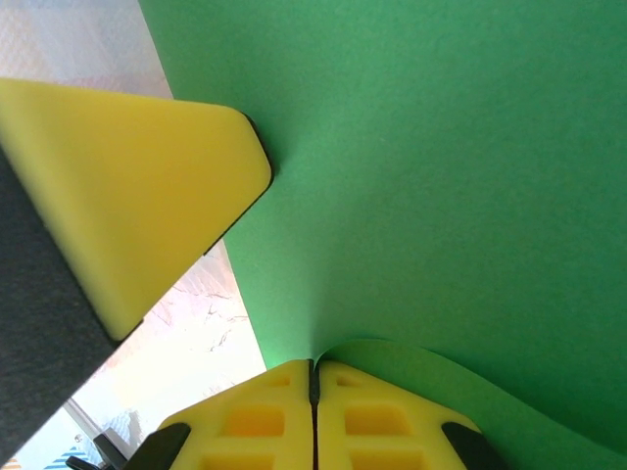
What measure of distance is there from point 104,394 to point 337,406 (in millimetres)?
313

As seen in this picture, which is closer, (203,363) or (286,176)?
(286,176)

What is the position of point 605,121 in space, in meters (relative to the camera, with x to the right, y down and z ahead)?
(0.032, -0.012, 0.041)

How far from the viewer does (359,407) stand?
0.230 ft

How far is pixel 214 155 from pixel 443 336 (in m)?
0.049

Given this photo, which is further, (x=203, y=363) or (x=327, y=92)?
(x=203, y=363)

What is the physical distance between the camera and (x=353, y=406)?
7.0 centimetres

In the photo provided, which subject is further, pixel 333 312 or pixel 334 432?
pixel 333 312

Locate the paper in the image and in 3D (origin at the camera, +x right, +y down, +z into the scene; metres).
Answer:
(442,195), at (0.019, -0.006, 0.055)

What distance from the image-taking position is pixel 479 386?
0.205 feet

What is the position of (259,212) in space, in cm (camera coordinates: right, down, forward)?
(-1.1, -0.5, 8.6)

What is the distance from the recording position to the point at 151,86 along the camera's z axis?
9.4 centimetres

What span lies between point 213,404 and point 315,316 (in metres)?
0.028

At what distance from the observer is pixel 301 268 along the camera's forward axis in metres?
0.083

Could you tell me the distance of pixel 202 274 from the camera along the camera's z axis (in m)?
0.116

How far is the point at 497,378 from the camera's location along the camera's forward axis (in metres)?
0.061

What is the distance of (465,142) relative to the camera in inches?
1.99
